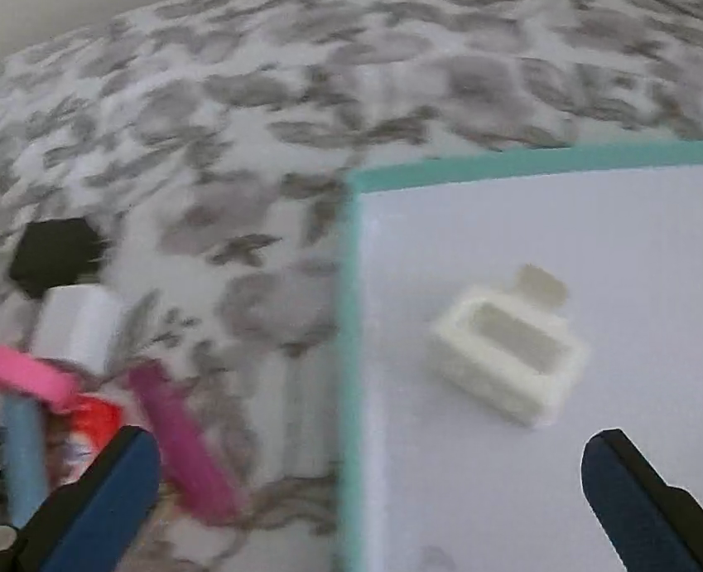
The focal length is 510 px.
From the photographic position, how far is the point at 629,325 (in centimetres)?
19.1

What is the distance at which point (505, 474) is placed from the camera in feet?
0.570

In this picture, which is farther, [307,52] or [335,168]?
[307,52]

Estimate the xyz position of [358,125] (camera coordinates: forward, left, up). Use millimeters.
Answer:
(282, -4, 92)

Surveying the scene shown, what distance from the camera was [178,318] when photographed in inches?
9.52

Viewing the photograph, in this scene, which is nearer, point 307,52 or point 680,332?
point 680,332

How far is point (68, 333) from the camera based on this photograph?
0.719 ft

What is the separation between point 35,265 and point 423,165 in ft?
0.710

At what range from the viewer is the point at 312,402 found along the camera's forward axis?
0.207 metres

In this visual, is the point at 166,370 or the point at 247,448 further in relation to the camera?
the point at 166,370

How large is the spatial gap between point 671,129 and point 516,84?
0.316ft

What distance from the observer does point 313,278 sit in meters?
0.238

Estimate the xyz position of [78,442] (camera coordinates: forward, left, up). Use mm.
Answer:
(196, 122, -69)

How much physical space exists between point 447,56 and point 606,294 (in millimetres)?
188

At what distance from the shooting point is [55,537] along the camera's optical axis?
0.211ft

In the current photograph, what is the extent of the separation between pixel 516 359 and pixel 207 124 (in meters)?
0.246

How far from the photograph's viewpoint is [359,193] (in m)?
0.226

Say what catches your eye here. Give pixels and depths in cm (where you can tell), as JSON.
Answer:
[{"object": "teal tray", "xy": [350, 361], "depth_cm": 18.3}, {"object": "white clip", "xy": [510, 352]}, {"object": "bed", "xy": [276, 128], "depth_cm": 29.5}, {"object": "purple lighter", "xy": [185, 456], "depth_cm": 19.5}]
